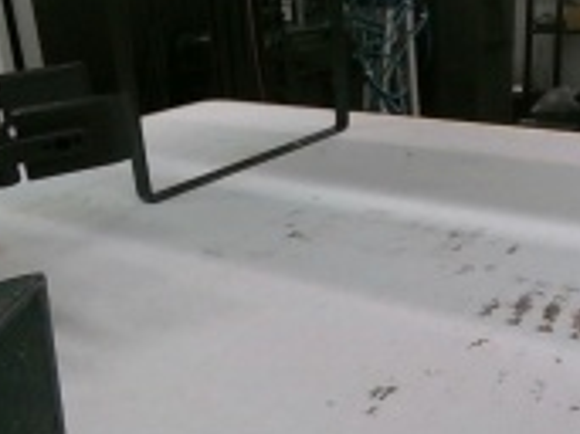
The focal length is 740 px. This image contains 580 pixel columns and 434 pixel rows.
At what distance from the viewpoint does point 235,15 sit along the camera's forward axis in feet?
4.777

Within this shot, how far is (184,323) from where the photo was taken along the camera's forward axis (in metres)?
0.281

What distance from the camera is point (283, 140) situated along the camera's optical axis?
55.1cm

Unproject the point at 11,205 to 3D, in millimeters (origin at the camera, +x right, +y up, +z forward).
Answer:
(-162, 6, 442)

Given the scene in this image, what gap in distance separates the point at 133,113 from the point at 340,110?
31.4 centimetres

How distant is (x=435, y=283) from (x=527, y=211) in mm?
98

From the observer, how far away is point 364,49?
237.2 cm

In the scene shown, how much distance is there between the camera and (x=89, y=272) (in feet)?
1.107

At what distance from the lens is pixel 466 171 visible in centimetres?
44.4

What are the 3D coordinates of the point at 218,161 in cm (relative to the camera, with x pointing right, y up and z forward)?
(-4.7, 3.7, 50.9)

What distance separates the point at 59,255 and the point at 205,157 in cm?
17.7

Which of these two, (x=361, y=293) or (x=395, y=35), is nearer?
(x=361, y=293)

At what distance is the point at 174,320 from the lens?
284mm

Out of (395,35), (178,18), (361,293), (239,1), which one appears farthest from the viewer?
(395,35)

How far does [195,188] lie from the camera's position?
44.9cm

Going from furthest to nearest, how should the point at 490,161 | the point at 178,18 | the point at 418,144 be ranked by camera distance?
the point at 178,18 > the point at 418,144 > the point at 490,161

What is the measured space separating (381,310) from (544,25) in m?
3.213

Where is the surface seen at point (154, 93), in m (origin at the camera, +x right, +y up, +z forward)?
(-0.353, 0.324, 1.988)

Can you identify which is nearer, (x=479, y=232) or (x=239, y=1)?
(x=479, y=232)

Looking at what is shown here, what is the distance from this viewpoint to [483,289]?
0.944 feet

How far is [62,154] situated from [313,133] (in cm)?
29.8

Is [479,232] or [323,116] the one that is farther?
[323,116]

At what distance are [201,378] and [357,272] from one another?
0.097 meters
